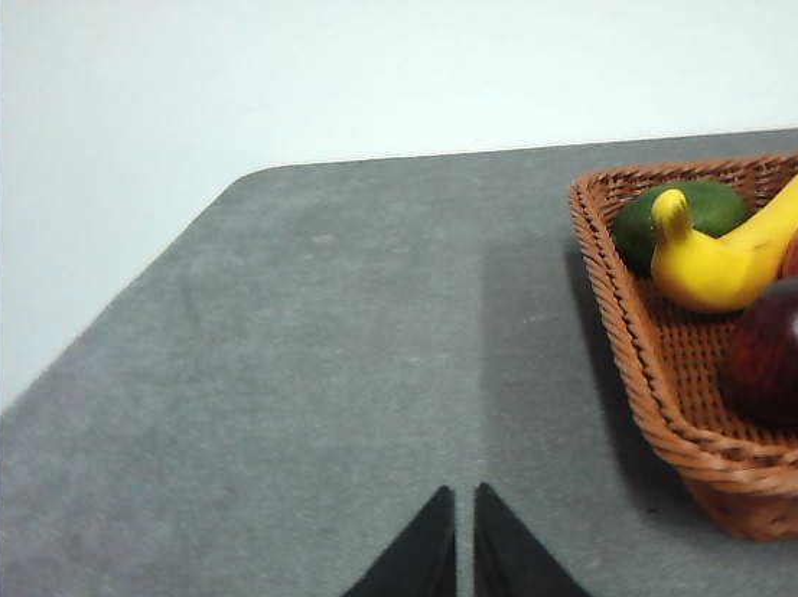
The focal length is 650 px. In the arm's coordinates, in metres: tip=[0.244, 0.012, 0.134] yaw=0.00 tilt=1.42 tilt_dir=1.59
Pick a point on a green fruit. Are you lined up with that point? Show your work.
Green fruit: at (712, 206)
Where the gripper would land if it went straight down: below the image
Offset right in the image: about 0.141 m
Offset up in the image: about 0.288 m
Image right, in the arm's axes = (cos(yaw), sin(yaw)) = (cos(0.00), sin(0.00)) = (1.000, 0.000)
Image up, in the arm's axes = (-sin(yaw), cos(yaw)) = (0.000, 1.000)
Move = offset right * image right + offset up * image up = 0.141 * (1.000, 0.000) + 0.288 * (0.000, 1.000) = (0.141, 0.288) m
Target = tip + move = (0.244, 0.012) + (0.141, 0.288) = (0.385, 0.300) m
Length of the move = sqrt(0.141^2 + 0.288^2) = 0.321 m
Lined up (within 0.02 m)? 0.321 >= 0.02, so no
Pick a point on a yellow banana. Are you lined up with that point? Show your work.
Yellow banana: at (766, 232)
Where the gripper would land if it went straight down: below the image
Offset right in the image: about 0.158 m
Offset up in the image: about 0.249 m
Image right, in the arm's axes = (cos(yaw), sin(yaw)) = (cos(0.00), sin(0.00)) = (1.000, 0.000)
Image up, in the arm's axes = (-sin(yaw), cos(yaw)) = (0.000, 1.000)
Move = offset right * image right + offset up * image up = 0.158 * (1.000, 0.000) + 0.249 * (0.000, 1.000) = (0.158, 0.249) m
Target = tip + move = (0.244, 0.012) + (0.158, 0.249) = (0.402, 0.261) m
Length of the move = sqrt(0.158^2 + 0.249^2) = 0.295 m
Lined up (within 0.02 m)? 0.295 >= 0.02, so no
